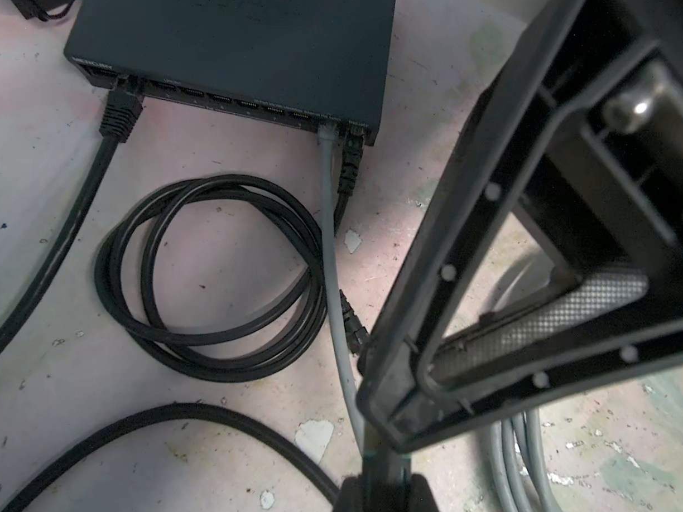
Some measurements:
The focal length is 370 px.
<question>How far back from the lens is point 666,413? Tell me briefly.</question>
<answer>Looks like 20.4 centimeters.</answer>
<question>At what distance from the camera does point 163,276 appear? Answer in a sentence.</question>
<answer>I'd say 20.4 centimeters.</answer>
<question>At what distance from the camera does point 473,507 appear? Answer in a sentence.</question>
<answer>It's 18.4 centimeters away.</answer>
<question>Looking at this photo, what's the depth of point 633,479? Answer in a sentence.</question>
<answer>The depth is 19.3 centimeters.</answer>
<question>Please give distance of point 94,222 from point 633,479. Tell me briefly.</question>
<answer>roughly 32.2 centimeters</answer>
